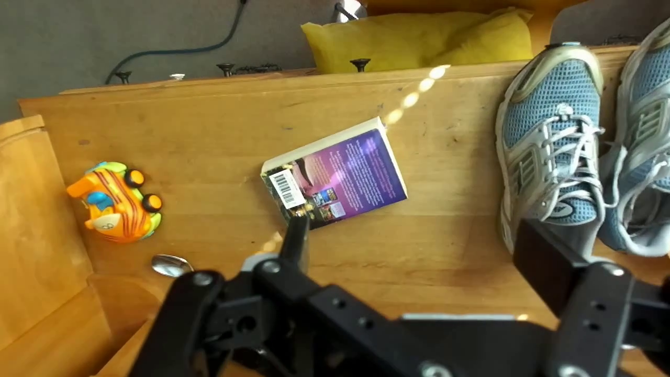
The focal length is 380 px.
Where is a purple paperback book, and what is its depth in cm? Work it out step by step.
Location: (341, 173)
Edges: (274, 199), (394, 157)
Size in the image = √((394 − 274)² + (199 − 157)²) = 127 px
Physical size ≈ 16.9 cm
Distance from the camera = focal length × physical size ÷ size in the image = 380 × 16.9 ÷ 127 = 50.6 cm
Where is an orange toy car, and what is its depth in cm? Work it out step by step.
Location: (118, 202)
Edges: (92, 168), (142, 239)
Size in the image = √((142 − 92)² + (239 − 168)²) = 87 px
Physical size ≈ 12.0 cm
Distance from the camera = focal length × physical size ÷ size in the image = 380 × 12.0 ÷ 87 = 52.4 cm
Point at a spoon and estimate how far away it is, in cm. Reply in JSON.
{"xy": [172, 265], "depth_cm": 60.7}
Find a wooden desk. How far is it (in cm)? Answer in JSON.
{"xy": [445, 262], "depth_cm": 55.0}
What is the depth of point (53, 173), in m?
0.58
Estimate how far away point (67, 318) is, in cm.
59.5
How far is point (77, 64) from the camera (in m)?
1.35
